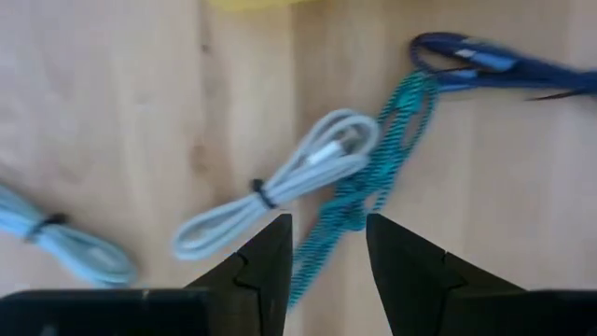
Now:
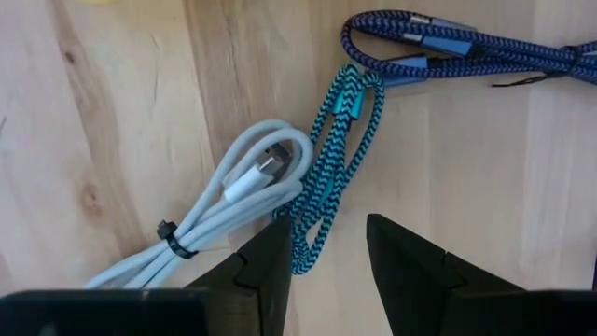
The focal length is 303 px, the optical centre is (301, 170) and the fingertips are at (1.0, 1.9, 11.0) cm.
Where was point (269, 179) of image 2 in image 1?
[342, 152]
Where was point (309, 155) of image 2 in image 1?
[375, 136]
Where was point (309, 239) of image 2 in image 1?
[367, 205]
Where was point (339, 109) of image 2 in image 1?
[401, 104]
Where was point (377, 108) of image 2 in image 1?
[431, 108]
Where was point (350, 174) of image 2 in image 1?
[405, 156]
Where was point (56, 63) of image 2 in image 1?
[194, 52]
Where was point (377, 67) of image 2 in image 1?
[436, 75]
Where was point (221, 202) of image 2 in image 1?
[303, 166]
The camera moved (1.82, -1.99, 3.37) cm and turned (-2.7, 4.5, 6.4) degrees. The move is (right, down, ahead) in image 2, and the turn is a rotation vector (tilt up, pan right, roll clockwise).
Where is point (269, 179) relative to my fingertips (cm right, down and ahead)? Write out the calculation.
Match in image 1: (342, 152)
Lens distortion: small
Without the rotation = (342, 152) rotated by (2.7, -4.5, -6.4) degrees = (315, 135)
Shift in x = 315 - 269 = 46 px
Pixels from centre = 315 - 301 = 14 px
Depth = (focal length × move right - pixels from centre × move ahead) / shift = (303 × 1.82 - 14 × 3.37) / 46 = (551.46 - 47.18) / 46 = 504.28 / 46 = 11.0 cm
Right of the camera = (x - centre x) × depth / focal length = (269 - 301) × 11.0 / 303 = -1.2 cm
Down from the camera = (y - centre y) × depth / focal length = (179 - 170) × 11.0 / 303 = 0.3 cm
Offset = (right, down, depth) - fingertips = (-1.2, 0.3, 11.0) - (1.0, 1.9, 11.0) = (-2.2, -1.6, 0.0) cm
Is that point where the fingertips would close? maybe
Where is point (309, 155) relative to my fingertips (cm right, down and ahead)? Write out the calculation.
Match in image 1: (375, 136)
Lens distortion: small
Without the rotation = (375, 136) rotated by (2.7, -4.5, -6.4) degrees = (346, 115)
Shift in y = 115 - 155 = -40 px
Pixels from centre = 115 - 170 = -55 px
Depth = (focal length × move down - pixels from centre × move ahead) / shift = (303 × (-1.99) - (-55) × 3.37) / (-40) = (-602.97 - (-185.35)) / (-40) = -417.62 / (-40) = 10.4 cm
Right of the camera = (x - centre x) × depth / focal length = (309 - 301) × 10.4 / 303 = 0.3 cm
Down from the camera = (y - centre y) × depth / focal length = (155 - 170) × 10.4 / 303 = -0.5 cm
Offset = (right, down, depth) - fingertips = (0.3, -0.5, 10.4) - (1.0, 1.9, 11.0) = (-0.7, -2.4, -0.6) cm
Is that point where the fingertips would close? no
